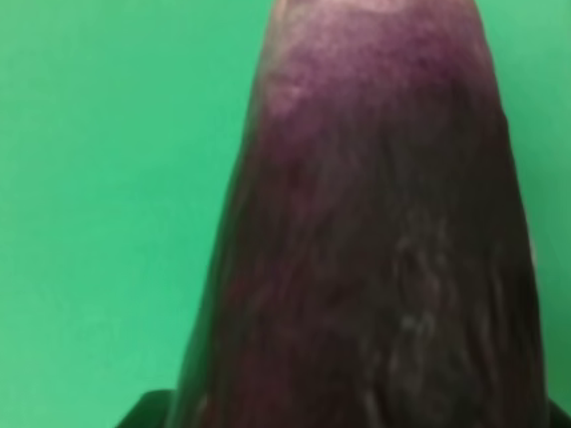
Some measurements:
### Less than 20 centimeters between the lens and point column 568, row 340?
nope

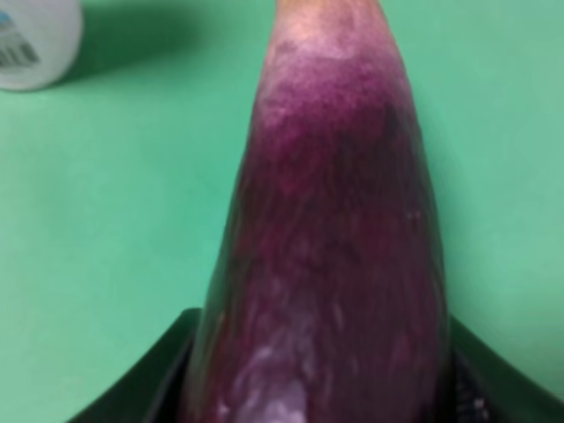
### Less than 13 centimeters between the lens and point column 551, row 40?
nope

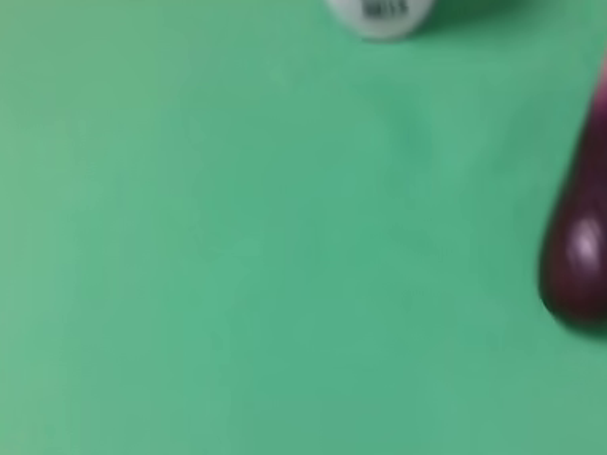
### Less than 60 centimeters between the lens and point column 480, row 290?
yep

